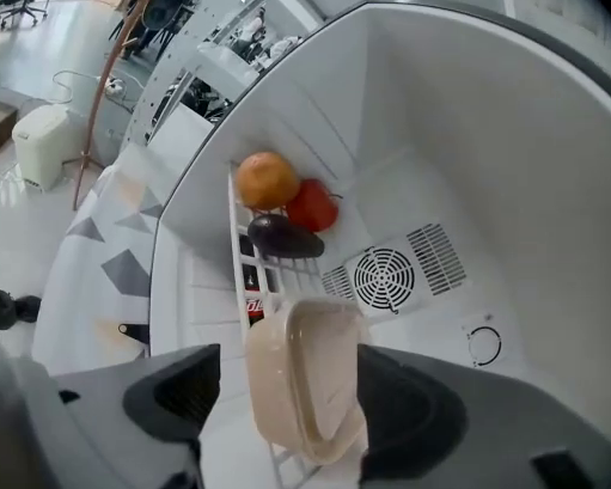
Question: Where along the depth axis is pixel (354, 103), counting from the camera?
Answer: Approximately 19.1 centimetres

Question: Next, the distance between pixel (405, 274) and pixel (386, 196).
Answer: Approximately 11.7 centimetres

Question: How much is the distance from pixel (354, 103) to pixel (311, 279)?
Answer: Approximately 24.1 centimetres

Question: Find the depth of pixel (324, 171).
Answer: Approximately 27.7 centimetres

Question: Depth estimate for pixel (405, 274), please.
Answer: Approximately 21.8 centimetres

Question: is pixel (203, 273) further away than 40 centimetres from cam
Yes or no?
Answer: No

